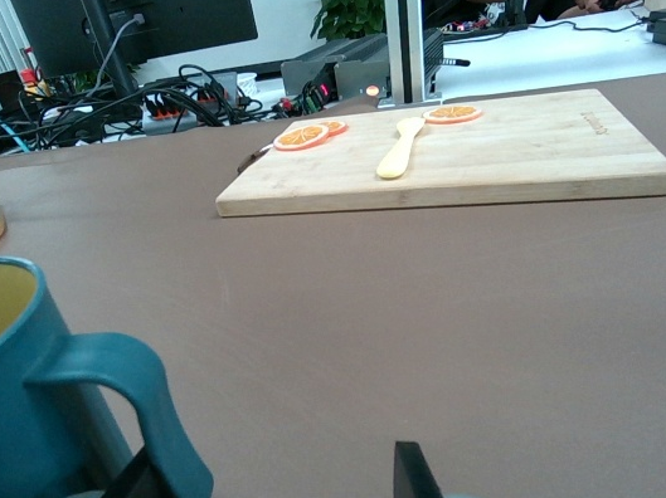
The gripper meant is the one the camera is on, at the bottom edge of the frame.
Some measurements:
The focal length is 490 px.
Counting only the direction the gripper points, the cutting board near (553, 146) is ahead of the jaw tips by 23.1 cm.
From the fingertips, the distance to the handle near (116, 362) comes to 7.3 cm.
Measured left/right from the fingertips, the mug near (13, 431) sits 6.1 cm left.
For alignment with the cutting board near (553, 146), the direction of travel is right.
